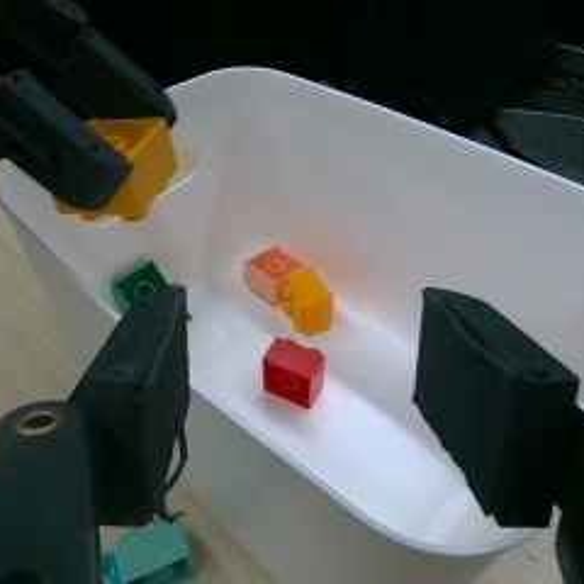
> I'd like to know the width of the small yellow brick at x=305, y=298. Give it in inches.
A grasp on the small yellow brick at x=305, y=298 requires a jaw opening of about 1.4 inches.
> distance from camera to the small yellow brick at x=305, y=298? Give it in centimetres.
The depth of the small yellow brick at x=305, y=298 is 33.8 centimetres.
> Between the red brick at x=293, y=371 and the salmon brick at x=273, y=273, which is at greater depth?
Given the red brick at x=293, y=371 and the salmon brick at x=273, y=273, the farther one from the lens is the salmon brick.
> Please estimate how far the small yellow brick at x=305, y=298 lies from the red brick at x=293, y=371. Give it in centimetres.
The real-world distance between the small yellow brick at x=305, y=298 and the red brick at x=293, y=371 is approximately 5.8 centimetres.
